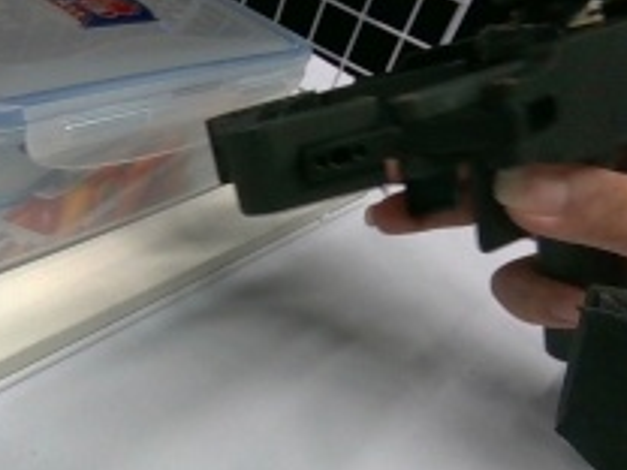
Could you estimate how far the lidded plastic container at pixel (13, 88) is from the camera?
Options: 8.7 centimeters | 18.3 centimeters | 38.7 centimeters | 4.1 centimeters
18.3 centimeters
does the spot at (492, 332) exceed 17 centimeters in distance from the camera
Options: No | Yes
Yes
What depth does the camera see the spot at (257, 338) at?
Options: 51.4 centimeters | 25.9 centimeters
25.9 centimeters
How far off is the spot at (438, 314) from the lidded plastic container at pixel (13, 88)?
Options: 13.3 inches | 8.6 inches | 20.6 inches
8.6 inches
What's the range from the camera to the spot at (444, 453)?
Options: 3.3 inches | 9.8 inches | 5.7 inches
9.8 inches
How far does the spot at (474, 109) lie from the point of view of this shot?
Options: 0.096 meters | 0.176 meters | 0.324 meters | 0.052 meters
0.176 meters
